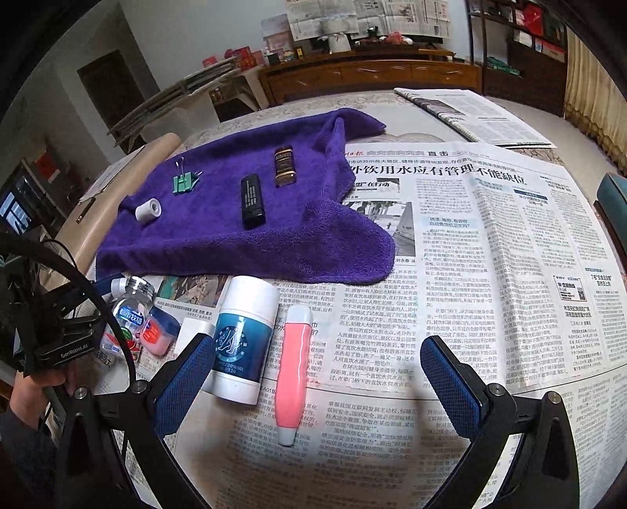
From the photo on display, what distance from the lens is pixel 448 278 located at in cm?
14.9

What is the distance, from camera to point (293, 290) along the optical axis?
173 mm

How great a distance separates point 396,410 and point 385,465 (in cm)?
3.4

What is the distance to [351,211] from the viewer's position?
0.526ft

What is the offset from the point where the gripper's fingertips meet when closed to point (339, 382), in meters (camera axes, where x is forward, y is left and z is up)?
(0.001, -0.012, -0.031)

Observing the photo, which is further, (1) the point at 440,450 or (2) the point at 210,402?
(2) the point at 210,402

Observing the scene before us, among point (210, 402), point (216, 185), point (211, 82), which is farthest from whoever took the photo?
point (211, 82)

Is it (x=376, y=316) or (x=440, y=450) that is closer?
(x=440, y=450)

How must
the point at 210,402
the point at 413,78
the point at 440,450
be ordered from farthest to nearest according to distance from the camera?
the point at 413,78
the point at 210,402
the point at 440,450

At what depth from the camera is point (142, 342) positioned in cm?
15.7

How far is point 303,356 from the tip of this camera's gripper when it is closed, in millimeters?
19

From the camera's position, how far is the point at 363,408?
0.12m

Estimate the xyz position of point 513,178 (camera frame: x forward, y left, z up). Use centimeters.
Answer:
(18.3, -21.2, 9.6)

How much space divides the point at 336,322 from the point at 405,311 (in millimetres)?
45

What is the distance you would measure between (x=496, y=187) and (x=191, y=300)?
1.003ft

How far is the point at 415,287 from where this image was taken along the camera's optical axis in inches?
6.00

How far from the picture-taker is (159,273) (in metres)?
0.22

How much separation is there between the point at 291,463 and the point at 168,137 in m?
0.69

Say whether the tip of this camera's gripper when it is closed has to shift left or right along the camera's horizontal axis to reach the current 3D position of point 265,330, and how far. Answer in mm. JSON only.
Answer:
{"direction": "left", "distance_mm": 32}

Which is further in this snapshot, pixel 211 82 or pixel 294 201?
pixel 211 82

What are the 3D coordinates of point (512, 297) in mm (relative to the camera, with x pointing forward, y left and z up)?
(125, -134, -21)

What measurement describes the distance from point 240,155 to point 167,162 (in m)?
0.16

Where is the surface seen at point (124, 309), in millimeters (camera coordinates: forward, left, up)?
(166, 177, -39)

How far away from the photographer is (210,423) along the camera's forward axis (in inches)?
5.04

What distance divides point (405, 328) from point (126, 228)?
1.261ft

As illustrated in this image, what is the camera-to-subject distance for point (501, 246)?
148 millimetres

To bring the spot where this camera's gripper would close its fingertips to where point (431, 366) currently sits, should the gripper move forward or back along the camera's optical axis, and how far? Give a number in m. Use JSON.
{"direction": "back", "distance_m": 0.037}
